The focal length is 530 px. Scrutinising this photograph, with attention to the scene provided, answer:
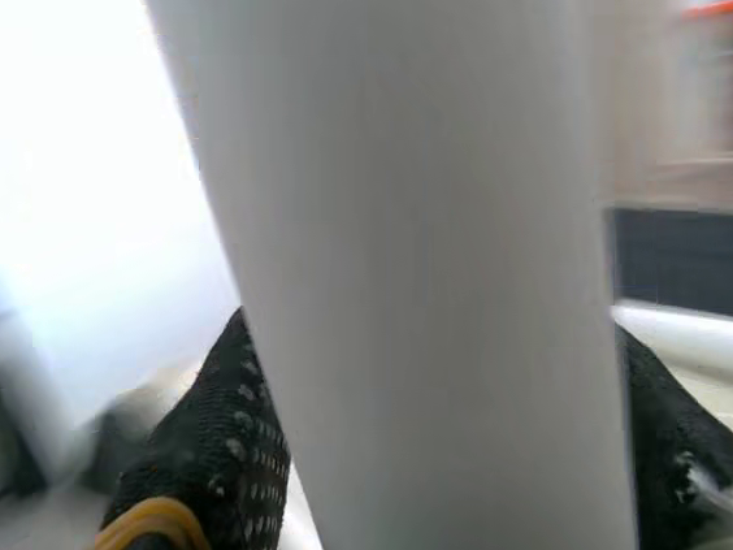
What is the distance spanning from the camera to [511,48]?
0.05m

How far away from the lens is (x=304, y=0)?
5.0 centimetres

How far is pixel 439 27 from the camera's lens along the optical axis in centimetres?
5.0

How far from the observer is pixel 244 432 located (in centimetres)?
6.2

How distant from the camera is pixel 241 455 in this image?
61 millimetres

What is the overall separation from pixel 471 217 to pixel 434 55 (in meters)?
0.02

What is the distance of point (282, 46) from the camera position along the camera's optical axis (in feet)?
0.17

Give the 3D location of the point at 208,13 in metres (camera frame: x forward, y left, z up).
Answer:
(0.053, 0.016, 0.026)

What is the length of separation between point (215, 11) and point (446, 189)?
0.03m

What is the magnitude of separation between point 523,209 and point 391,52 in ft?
0.07

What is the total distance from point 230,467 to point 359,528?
0.02 metres

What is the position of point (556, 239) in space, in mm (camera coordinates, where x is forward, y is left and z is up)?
(58, -21, 4)

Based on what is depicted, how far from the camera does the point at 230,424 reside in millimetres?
62

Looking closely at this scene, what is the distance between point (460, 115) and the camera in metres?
0.05

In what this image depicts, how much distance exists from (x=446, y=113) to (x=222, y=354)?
42 mm

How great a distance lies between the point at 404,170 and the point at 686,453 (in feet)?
0.15

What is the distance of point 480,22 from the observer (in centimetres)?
5.0

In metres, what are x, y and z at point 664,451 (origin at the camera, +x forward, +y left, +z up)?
(0.060, -0.034, -0.020)
